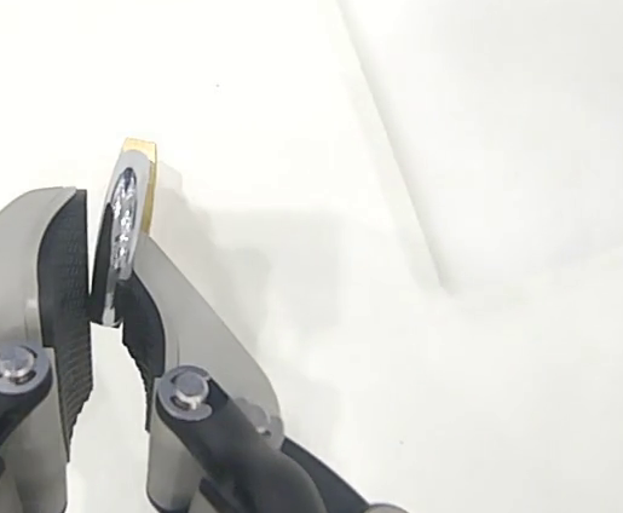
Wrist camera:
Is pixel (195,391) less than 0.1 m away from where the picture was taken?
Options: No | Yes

Yes

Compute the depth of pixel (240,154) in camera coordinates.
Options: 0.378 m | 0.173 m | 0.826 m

0.173 m

